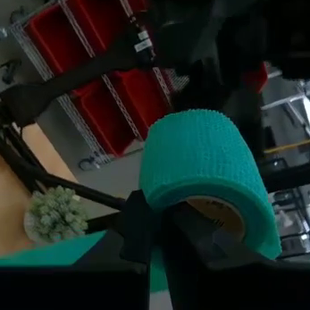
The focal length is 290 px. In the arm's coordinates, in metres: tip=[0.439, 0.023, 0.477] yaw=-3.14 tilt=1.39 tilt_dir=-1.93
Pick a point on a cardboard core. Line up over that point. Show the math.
Cardboard core: at (225, 214)
Spot straight below the gripper: (153, 202)
Offset right in the picture ≈ 0.002 m
Offset up in the picture ≈ -0.012 m
Picture right, in the arm's axes = (cos(yaw), sin(yaw)) = (cos(-3.14), sin(-3.14)) = (-1.000, -0.002)
Picture up, in the arm's axes = (-sin(yaw), cos(yaw)) = (0.002, -1.000)
Move = offset right × picture right + offset up × picture up = 0.002 × (-1.000, -0.002) + (-0.012) × (0.002, -1.000) = (-0.002, 0.012) m
New position = tip + move = (0.439, 0.023) + (-0.002, 0.012) = (0.437, 0.035) m
Distance to move = √((-0.002)² + 0.012²) = 0.012 m
Already lined up (within 0.02 m)? 0.012 < 0.02, so yes
